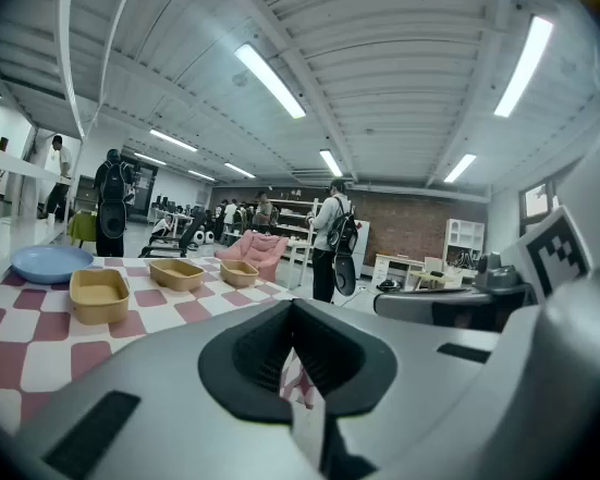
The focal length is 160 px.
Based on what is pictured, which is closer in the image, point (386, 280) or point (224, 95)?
point (224, 95)

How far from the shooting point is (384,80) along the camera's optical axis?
132.4 centimetres

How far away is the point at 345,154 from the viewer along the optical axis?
3146 millimetres

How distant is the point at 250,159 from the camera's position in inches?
181.14

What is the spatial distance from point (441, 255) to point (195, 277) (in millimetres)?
5406

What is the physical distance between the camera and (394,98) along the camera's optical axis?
5.171 feet

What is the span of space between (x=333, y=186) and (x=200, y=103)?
273.4cm

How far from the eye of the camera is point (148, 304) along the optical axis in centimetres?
27.9

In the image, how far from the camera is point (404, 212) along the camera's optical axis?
14.072ft

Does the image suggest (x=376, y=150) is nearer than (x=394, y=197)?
Yes

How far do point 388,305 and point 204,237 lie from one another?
570.7 cm

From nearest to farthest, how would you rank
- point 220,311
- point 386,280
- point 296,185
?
1. point 220,311
2. point 386,280
3. point 296,185

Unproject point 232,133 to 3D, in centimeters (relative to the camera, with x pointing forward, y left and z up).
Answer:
(279.3, 138.1, 218.2)

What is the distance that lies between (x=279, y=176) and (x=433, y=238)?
5.24 m

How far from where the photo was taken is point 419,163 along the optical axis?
3.08 metres

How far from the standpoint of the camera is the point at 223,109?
2.26m

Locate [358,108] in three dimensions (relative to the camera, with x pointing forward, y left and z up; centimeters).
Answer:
(194.4, -91.7, 194.4)

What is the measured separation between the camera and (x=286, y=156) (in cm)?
412.7

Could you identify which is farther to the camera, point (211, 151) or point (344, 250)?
point (211, 151)

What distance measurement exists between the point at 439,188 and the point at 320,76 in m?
4.39

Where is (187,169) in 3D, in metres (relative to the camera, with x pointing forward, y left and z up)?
(4.638, 3.887, 2.392)

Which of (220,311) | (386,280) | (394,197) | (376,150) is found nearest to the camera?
(220,311)

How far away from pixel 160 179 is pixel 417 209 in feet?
26.52
